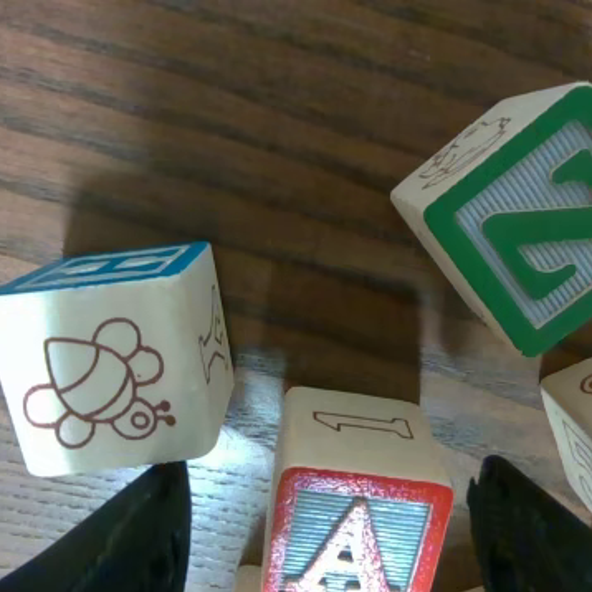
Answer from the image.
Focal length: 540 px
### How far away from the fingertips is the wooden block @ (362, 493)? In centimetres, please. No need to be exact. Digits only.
1

